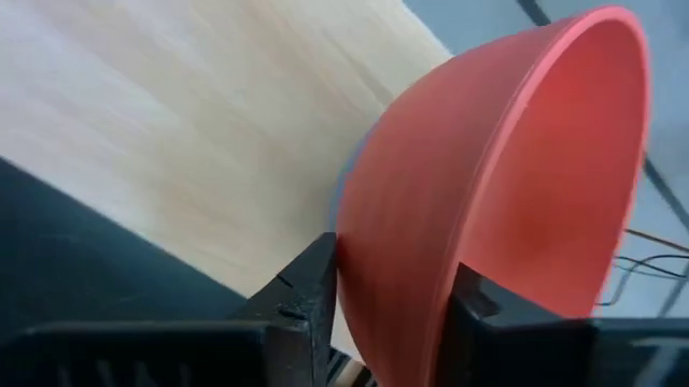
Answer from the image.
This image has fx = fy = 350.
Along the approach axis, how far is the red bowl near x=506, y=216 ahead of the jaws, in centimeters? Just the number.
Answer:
6.4
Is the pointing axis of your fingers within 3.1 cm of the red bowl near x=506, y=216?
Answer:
Nope
